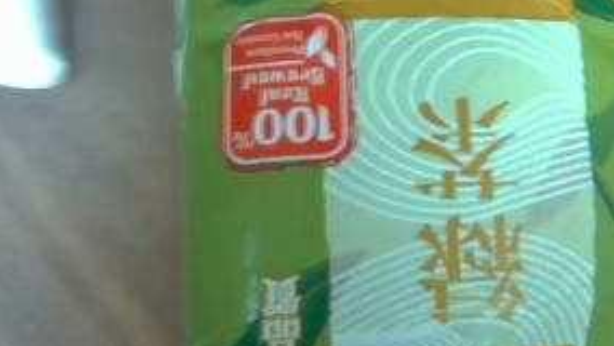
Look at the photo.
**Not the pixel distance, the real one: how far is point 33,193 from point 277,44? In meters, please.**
Estimated: 0.164 m.

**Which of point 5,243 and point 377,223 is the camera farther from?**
Point 5,243, by depth.

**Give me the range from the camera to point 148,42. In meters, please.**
Maybe 0.208 m.

